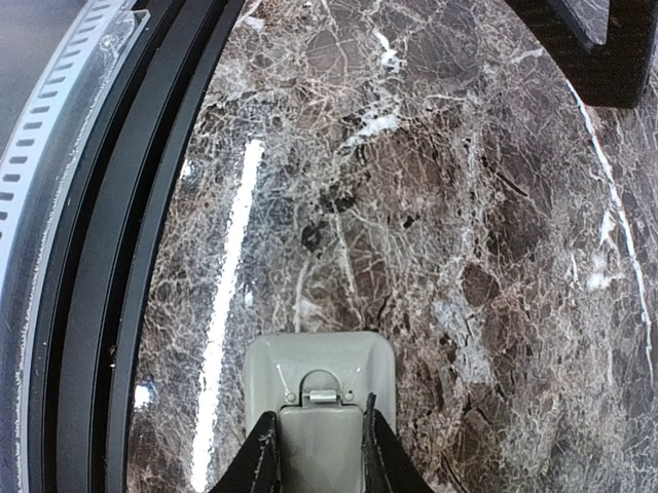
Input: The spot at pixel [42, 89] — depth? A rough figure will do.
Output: About 15 centimetres from the camera.
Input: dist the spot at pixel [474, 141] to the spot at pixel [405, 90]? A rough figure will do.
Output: That's roughly 4 centimetres.
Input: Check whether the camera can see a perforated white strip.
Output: yes
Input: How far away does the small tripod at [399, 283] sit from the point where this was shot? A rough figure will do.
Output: I'd need a view that shows the small tripod, and this one doesn't.
